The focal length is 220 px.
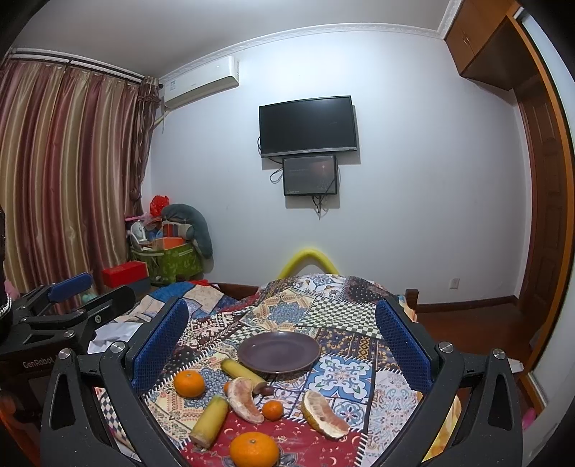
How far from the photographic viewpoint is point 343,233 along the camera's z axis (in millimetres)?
1621

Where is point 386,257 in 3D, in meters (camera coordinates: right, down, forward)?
(0.803, 0.143, 1.553)

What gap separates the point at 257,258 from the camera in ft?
6.11

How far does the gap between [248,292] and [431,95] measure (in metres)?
1.97

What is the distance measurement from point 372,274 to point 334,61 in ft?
5.78

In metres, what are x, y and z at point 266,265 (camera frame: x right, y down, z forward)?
(-0.119, 0.229, 1.850)

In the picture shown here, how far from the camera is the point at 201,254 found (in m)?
1.91

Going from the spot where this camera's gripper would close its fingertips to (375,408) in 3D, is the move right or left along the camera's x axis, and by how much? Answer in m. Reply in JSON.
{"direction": "right", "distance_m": 0.173}

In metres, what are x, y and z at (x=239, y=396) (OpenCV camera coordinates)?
(-0.073, 0.279, 0.313)

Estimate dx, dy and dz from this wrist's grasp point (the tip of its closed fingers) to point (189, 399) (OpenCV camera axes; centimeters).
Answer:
(-17.5, 27.1, 18.5)

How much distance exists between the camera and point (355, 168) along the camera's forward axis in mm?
1503

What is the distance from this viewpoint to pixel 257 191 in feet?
5.77

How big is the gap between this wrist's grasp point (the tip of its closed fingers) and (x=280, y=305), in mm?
647

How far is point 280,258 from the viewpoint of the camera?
180.2 cm

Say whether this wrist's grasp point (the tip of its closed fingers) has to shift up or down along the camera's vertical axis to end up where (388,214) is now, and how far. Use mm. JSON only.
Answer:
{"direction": "up", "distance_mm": 206}

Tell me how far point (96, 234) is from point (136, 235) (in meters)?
0.40

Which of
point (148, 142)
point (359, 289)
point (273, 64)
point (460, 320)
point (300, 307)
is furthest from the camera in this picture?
point (148, 142)

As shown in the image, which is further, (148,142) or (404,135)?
(148,142)

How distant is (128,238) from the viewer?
5.716 ft

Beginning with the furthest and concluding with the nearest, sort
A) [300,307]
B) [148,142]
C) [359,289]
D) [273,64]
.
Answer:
1. [148,142]
2. [273,64]
3. [359,289]
4. [300,307]

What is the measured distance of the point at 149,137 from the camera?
190.0 cm

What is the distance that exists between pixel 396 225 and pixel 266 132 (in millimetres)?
1204

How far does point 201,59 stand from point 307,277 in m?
2.29

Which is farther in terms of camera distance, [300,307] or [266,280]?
[266,280]

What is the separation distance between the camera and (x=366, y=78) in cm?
131.6

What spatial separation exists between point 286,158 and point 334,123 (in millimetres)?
441

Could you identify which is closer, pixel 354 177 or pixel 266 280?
pixel 354 177
